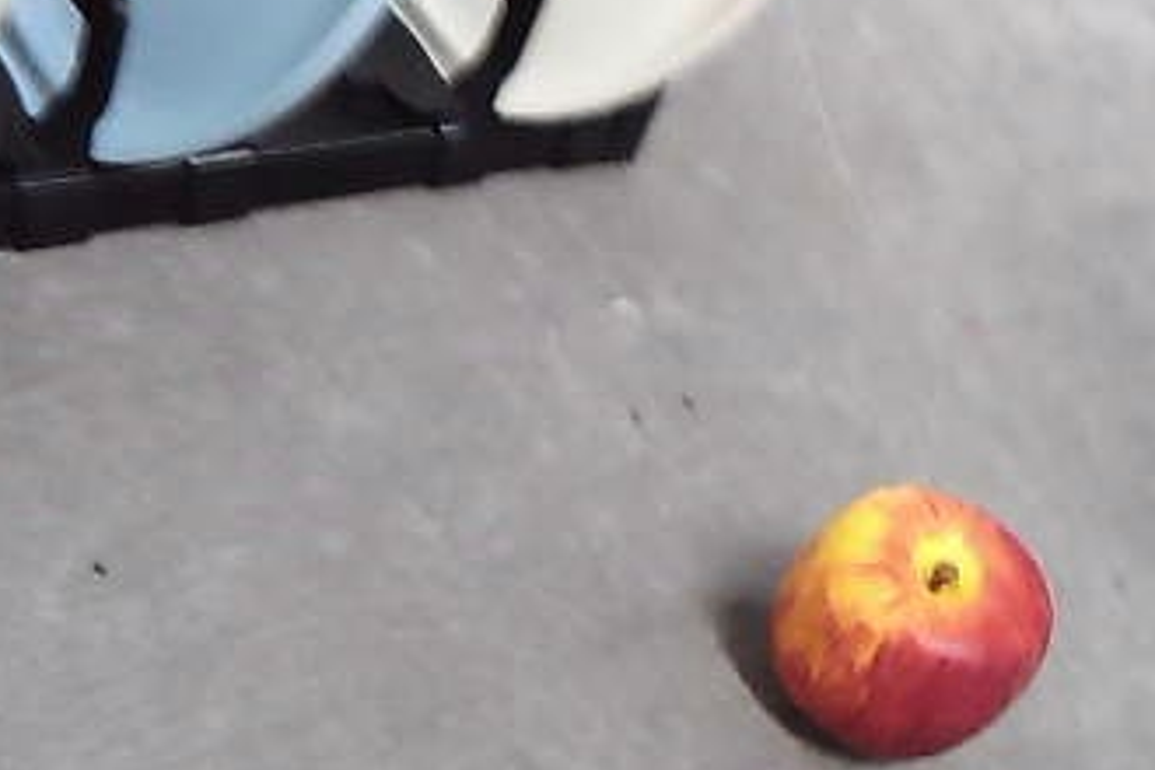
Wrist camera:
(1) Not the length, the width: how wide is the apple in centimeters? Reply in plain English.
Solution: For the apple, the width is 7.5 cm.
